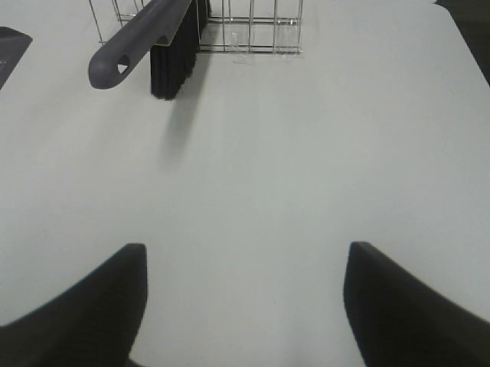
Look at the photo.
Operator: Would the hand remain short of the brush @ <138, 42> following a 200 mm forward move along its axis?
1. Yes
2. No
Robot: 1
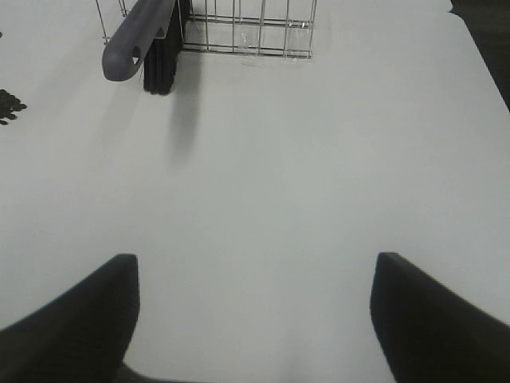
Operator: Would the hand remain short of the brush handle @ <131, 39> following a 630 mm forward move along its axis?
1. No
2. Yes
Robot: 1
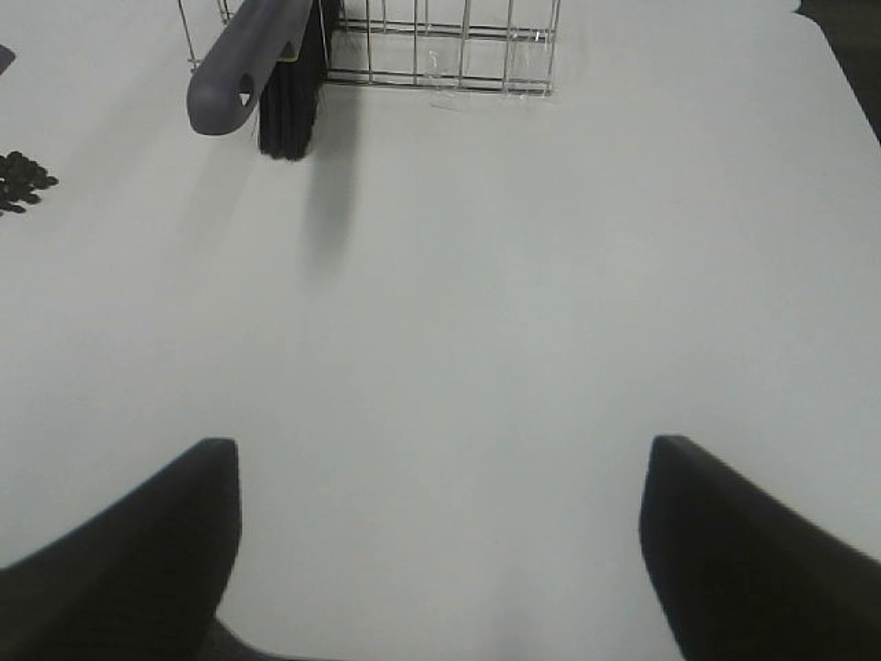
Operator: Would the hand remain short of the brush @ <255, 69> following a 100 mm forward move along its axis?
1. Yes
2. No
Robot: 1
